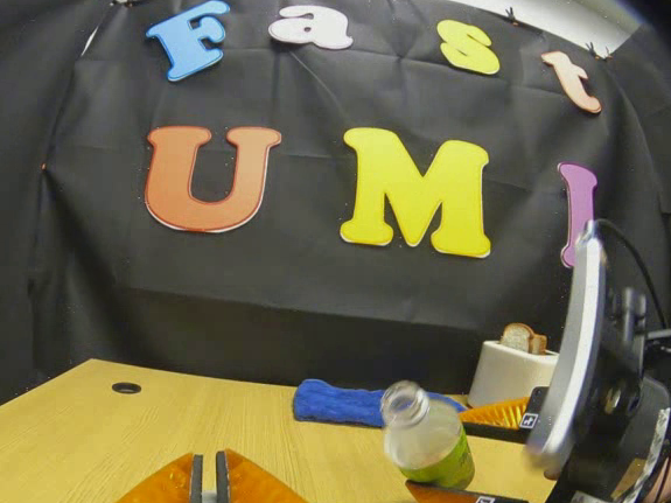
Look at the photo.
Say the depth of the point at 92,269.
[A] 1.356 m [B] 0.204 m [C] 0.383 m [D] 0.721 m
[D]
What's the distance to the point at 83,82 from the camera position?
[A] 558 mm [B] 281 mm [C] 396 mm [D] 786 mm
[D]
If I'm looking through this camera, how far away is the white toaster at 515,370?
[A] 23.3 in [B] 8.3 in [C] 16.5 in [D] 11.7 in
[A]
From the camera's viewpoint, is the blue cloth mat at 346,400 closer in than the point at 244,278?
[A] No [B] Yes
[B]
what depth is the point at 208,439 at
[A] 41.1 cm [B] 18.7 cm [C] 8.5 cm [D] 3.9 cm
[A]
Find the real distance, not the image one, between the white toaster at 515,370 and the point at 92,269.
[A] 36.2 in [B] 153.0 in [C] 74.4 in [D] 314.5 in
[A]
